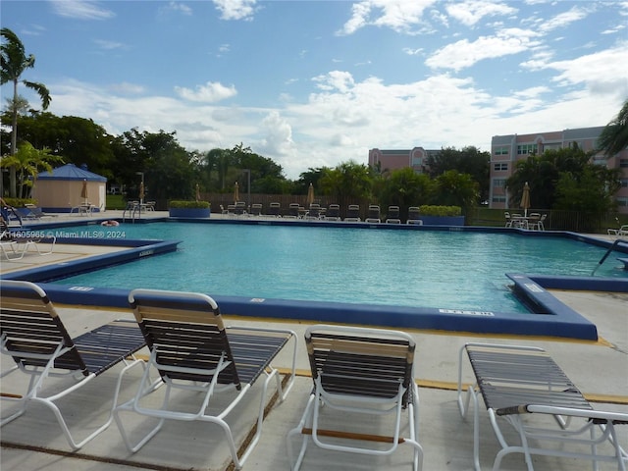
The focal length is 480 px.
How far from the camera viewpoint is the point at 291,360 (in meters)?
4.08

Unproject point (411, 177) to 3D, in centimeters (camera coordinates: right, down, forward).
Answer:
(530, -317, 2608)

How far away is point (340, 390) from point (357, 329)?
0.47m

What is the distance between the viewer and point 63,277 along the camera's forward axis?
8539 millimetres

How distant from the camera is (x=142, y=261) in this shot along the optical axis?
10.7 metres

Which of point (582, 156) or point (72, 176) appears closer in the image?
point (72, 176)

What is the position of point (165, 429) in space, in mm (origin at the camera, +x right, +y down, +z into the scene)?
(-870, 1134, 2811)

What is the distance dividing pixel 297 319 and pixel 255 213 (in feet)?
76.2

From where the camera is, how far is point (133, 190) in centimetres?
4562

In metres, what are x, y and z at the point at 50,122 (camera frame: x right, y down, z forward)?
(-22.44, -9.65, 40.91)

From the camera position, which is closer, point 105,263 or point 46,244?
point 105,263

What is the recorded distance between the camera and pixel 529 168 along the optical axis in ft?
121

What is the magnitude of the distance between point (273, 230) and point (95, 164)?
29770 mm

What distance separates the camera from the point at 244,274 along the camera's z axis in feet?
31.5

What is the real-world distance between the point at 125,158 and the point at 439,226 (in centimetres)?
3710

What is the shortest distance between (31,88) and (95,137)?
11931mm

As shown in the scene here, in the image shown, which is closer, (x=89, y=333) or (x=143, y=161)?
(x=89, y=333)

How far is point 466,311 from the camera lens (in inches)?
208

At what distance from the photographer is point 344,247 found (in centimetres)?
1448

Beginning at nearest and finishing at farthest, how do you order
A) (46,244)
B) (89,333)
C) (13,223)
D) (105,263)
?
(89,333), (105,263), (46,244), (13,223)

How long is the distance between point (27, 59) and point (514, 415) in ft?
118

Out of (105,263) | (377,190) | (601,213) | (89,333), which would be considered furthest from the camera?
(377,190)

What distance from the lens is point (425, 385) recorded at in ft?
11.6
